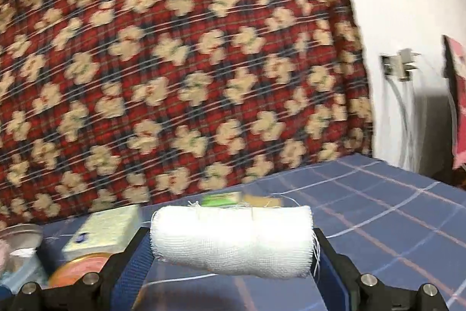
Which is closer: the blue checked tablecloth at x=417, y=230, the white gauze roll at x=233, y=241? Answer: white gauze roll
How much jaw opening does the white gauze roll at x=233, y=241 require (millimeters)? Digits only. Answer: 33
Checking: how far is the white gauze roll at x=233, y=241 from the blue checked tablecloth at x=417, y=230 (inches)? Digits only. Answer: 11.8
